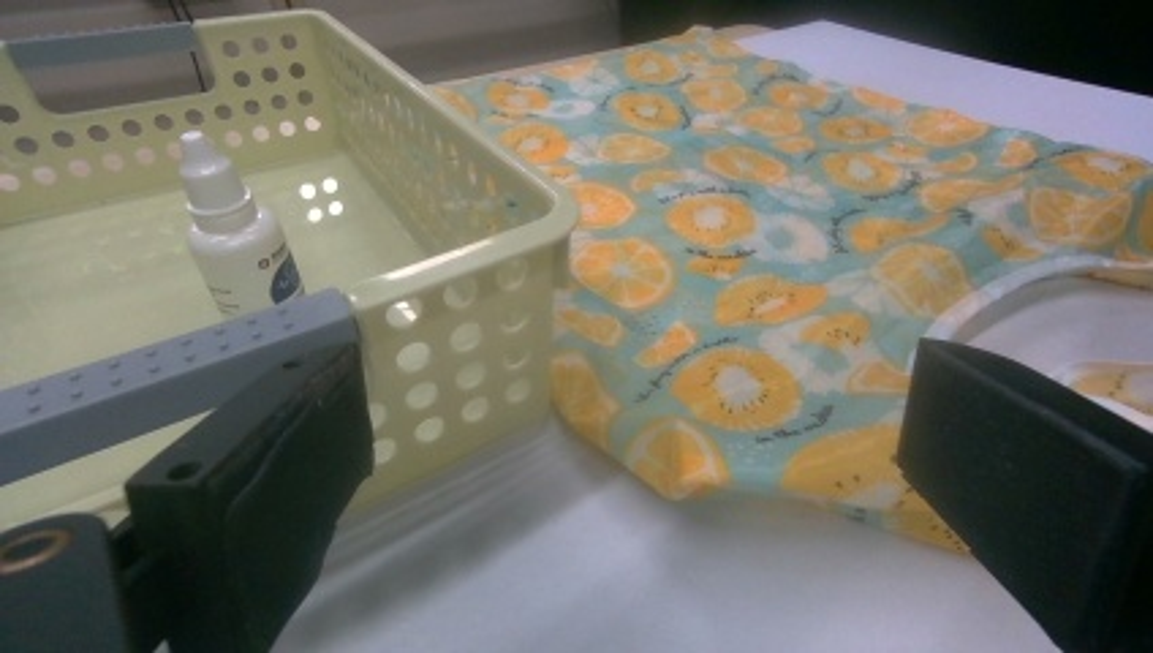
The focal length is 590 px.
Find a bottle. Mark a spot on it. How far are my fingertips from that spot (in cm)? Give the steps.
Where the fingertips would meet: at (630, 360), depth ~ 11.2 cm
Bottle: at (232, 238), depth ~ 19.7 cm
Forward = object depth - fingertip depth = 19.7 - 11.2 = 8.5 cm
Right of the fingertips ~ -12.6 cm
Down from the fingertips ~ -3.6 cm
Straight-line distance = sqrt(forward**2 + right**2 + down**2) = sqrt(8.5**2 + (-12.6)**2 + (-3.6)**2) = 15.6 cm
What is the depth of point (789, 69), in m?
0.47
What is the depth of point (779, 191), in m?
0.33
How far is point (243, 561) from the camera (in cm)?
6.1
